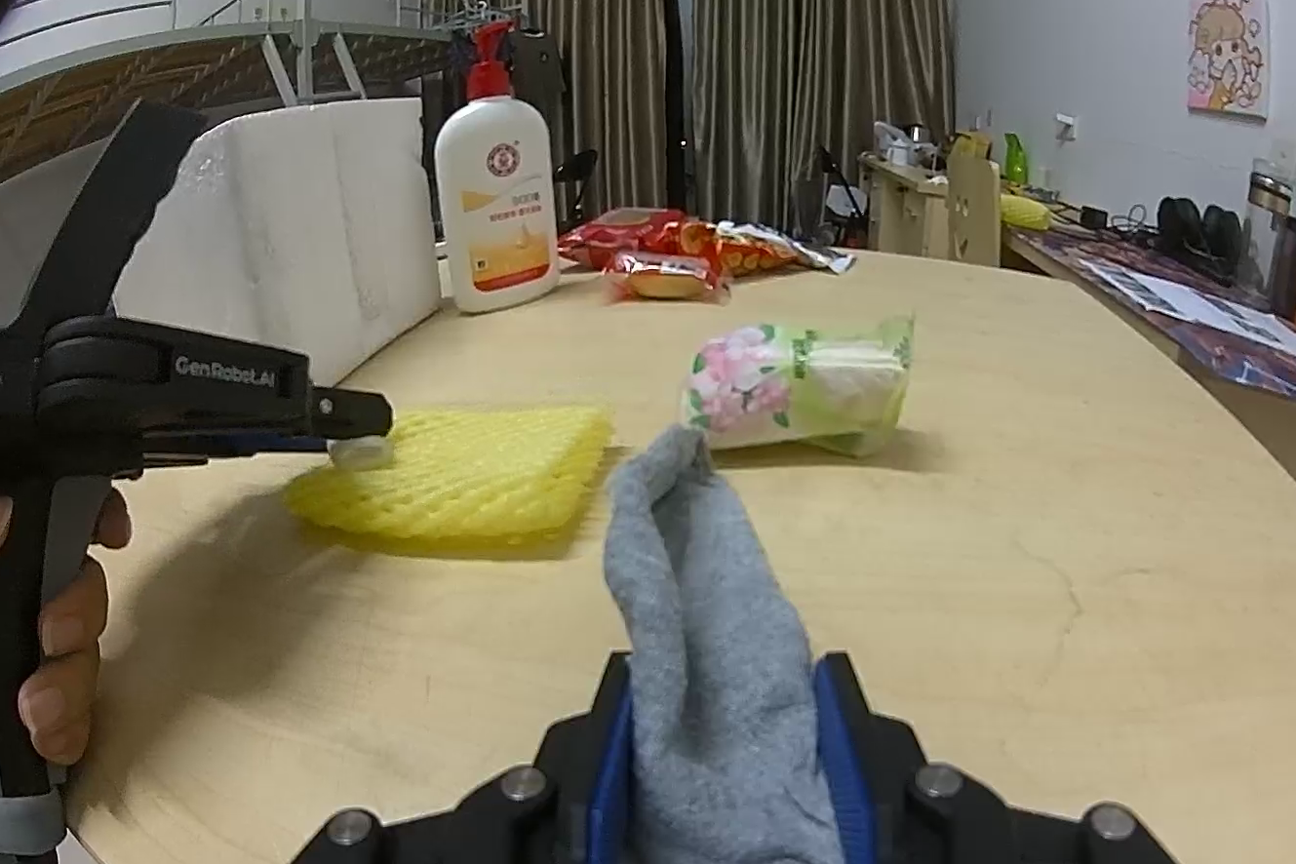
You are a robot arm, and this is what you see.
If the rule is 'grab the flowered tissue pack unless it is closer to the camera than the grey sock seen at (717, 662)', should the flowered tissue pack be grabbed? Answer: yes
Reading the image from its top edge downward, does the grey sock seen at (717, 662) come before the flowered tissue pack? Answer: no
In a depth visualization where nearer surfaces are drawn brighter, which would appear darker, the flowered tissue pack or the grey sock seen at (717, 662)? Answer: the flowered tissue pack
